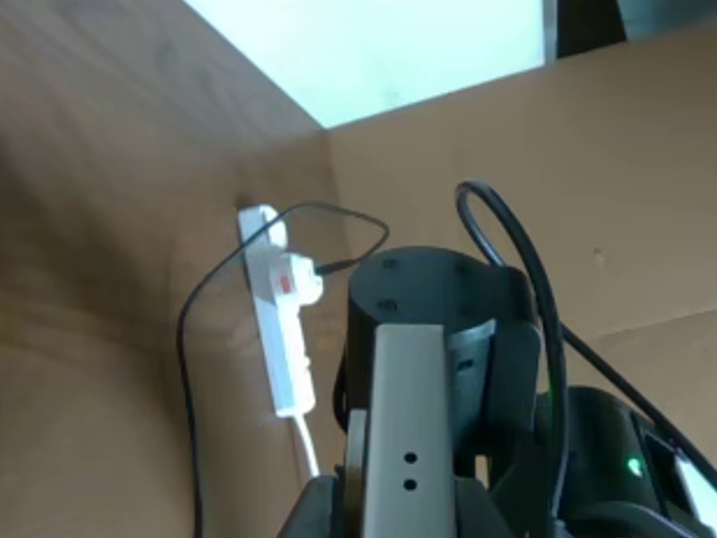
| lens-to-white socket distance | 74.3 cm |
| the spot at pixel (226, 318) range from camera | 68.3 cm |
